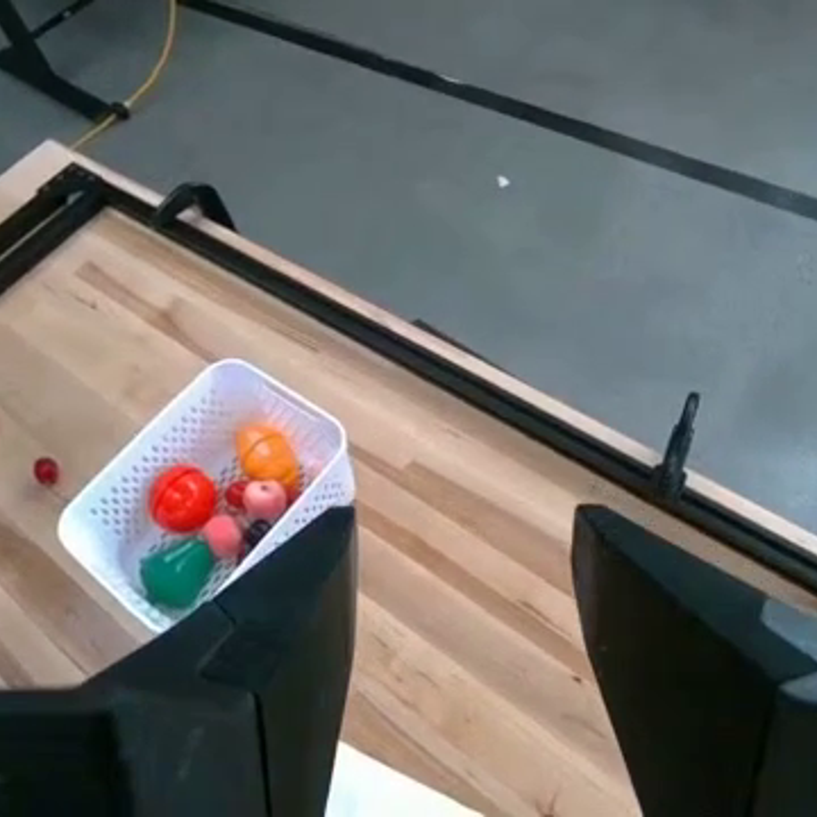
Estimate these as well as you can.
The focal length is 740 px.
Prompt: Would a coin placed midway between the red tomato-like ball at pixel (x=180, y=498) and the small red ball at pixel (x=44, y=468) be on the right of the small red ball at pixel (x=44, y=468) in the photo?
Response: Yes.

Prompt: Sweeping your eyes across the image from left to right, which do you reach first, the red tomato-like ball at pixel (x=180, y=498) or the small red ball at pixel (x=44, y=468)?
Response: The small red ball.

